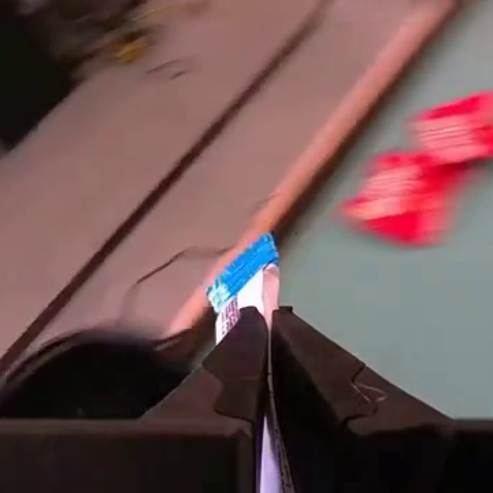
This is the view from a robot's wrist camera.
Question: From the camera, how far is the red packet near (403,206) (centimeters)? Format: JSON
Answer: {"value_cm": 35.4}

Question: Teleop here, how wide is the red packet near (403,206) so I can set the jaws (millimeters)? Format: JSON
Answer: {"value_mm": 73}

